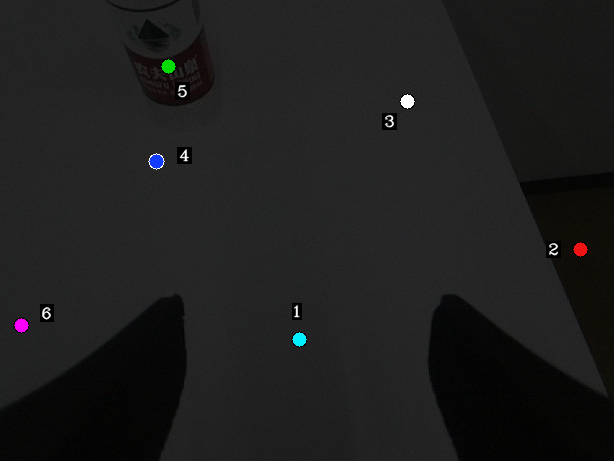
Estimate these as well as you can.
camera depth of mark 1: 32.6 cm
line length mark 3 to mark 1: 23.9 cm
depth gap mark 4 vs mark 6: 6.8 cm
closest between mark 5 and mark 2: Mark 5
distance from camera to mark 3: 43.4 cm
